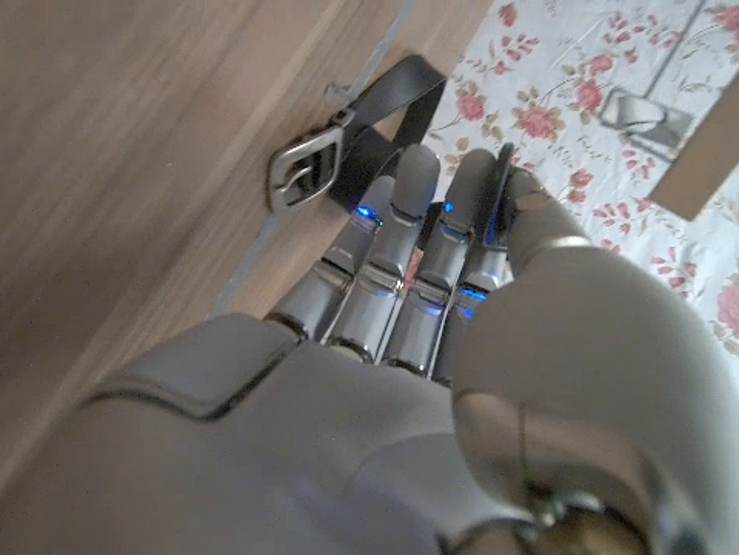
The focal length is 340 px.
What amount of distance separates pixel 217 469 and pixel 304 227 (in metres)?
0.293

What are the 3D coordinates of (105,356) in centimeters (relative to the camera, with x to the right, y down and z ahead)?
(-13.0, 3.7, 19.1)

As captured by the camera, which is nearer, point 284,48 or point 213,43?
point 213,43

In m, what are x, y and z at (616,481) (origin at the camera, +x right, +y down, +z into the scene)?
(0.033, 0.025, 0.040)

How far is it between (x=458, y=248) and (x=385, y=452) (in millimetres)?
80

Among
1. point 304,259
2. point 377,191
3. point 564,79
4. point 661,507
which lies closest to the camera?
point 661,507

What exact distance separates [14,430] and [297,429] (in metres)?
0.177

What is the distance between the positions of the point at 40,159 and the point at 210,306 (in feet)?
0.473

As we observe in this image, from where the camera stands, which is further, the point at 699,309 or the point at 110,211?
the point at 699,309

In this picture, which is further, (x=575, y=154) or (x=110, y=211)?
(x=575, y=154)

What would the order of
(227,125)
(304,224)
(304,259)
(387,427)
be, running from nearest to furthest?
(387,427) → (227,125) → (304,224) → (304,259)

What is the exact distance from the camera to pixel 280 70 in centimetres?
19.7

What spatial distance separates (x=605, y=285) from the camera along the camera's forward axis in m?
0.052

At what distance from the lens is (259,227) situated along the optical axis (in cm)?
26.2

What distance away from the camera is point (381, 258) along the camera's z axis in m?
0.123

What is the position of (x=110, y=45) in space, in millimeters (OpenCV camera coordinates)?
(-80, -67, 122)

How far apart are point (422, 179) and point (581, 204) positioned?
1.787 ft

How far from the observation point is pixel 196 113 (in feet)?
0.536

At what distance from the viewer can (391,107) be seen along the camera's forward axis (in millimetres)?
333

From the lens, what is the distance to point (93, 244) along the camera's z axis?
0.152 m

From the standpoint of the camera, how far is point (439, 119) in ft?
1.917

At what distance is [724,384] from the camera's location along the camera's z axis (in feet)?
0.139

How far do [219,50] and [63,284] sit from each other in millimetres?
107
